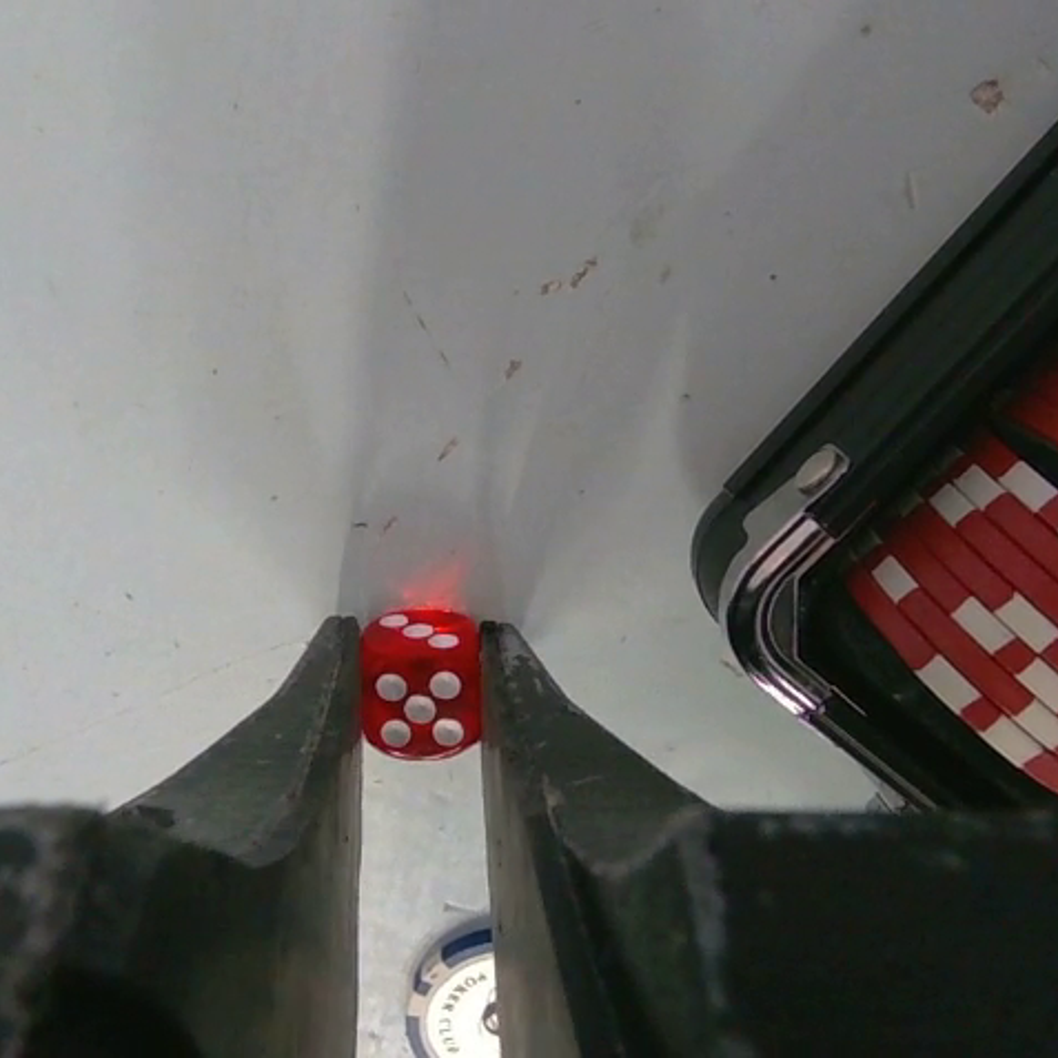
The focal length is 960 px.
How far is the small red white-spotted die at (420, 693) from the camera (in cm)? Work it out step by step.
Real size ~ 2.2 cm
Opposite edges: (418, 610), (423, 756)
Size in the image = sqrt((423 - 418)**2 + (756 - 610)**2) = 146 px
Depth = focal length * real size / size in the image = 960 * 2.2 / 146 = 14.5 cm
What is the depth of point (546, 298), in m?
0.135
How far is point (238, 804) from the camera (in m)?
0.077
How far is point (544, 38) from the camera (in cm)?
12.4
